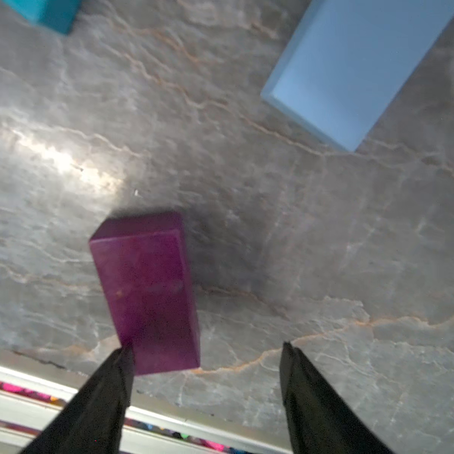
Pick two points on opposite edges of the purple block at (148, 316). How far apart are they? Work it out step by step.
Physical size ≈ 5.8 cm
Opposite edges: (133, 217), (157, 372)
Apparent size = √((157 - 133)² + (372 - 217)²) = 157 px
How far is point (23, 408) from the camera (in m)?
0.134
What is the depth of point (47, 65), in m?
0.073
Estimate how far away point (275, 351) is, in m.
0.122
